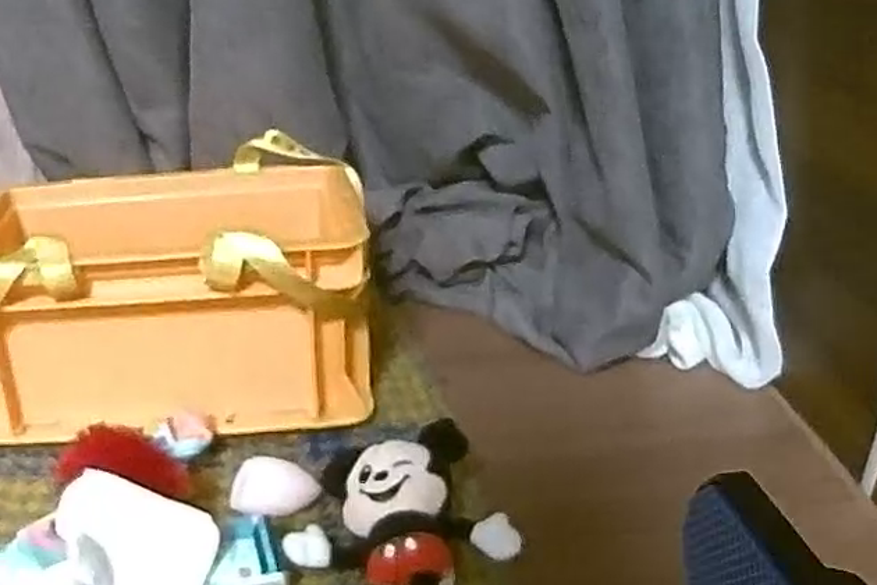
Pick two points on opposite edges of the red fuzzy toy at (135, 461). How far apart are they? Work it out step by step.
Physical size ≈ 7.1 cm
Endpoints: (62, 452), (188, 468)
Size in pixels = √((188 - 62)² + (468 - 452)²) = 127 px
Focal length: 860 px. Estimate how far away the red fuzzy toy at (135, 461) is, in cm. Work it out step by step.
Depth = focal length · physical size / size in pixels = 860 · 7.1 / 127 = 48.1 cm
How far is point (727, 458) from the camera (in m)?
0.524
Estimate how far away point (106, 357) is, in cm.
55.8
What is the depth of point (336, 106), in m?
0.758
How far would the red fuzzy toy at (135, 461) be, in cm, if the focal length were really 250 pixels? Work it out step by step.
Depth = focal length · physical size / size in pixels = 250 · 7.1 / 127 = 14.0 cm
